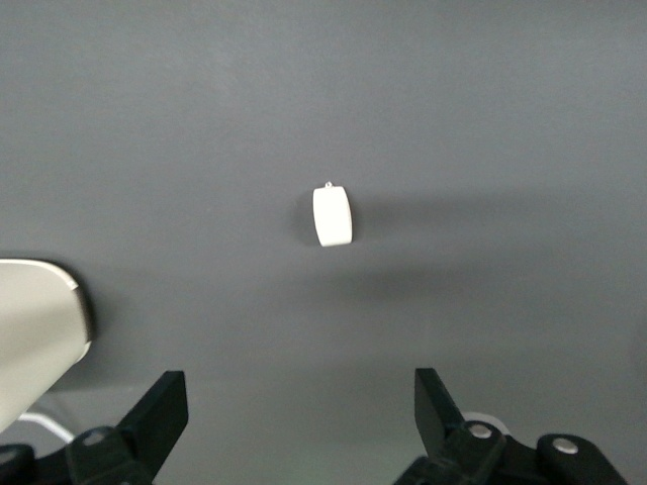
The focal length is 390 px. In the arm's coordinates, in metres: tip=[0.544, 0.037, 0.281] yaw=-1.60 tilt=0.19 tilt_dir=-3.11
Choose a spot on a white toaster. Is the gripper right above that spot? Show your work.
White toaster: pixel (35, 338)
Going straight down, the gripper lands at: (313, 231)
Offset right in the picture ≈ -0.269 m
Offset up in the picture ≈ -0.077 m
Picture right, in the arm's axes = (cos(yaw), sin(yaw)) = (cos(-1.60), sin(-1.60)) = (-0.029, -1.000)
Picture up, in the arm's axes = (-sin(yaw), cos(yaw)) = (1.000, -0.029)
Move = offset right × picture right + offset up × picture up = -0.269 × (-0.029, -1.000) + (-0.077) × (1.000, -0.029) = (-0.069, 0.271) m
New position = tip + move = (0.544, 0.037) + (-0.069, 0.271) = (0.475, 0.308) m
Length of the move = √((-0.069)² + 0.271²) = 0.280 m
Lined up (within 0.02 m)? 0.280 ≥ 0.02, so no
